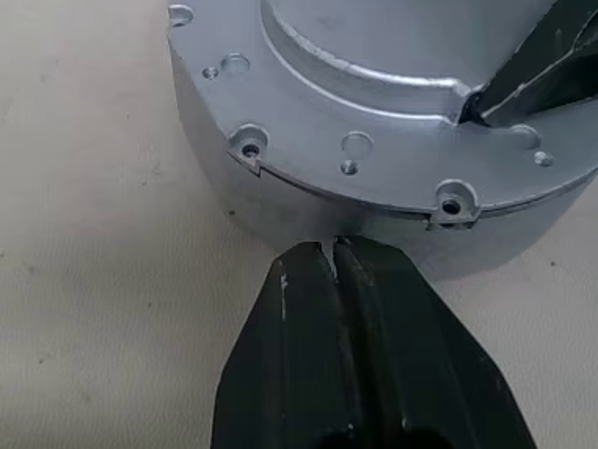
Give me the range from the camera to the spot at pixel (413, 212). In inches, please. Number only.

3.7

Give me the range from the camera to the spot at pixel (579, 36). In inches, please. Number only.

3.6

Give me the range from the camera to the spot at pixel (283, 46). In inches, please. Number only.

4.1

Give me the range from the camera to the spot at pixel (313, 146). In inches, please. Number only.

3.8

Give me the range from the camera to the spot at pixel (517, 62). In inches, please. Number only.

4.0

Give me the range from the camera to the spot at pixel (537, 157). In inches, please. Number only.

4.0

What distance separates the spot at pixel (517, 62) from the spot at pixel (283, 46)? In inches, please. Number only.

1.5

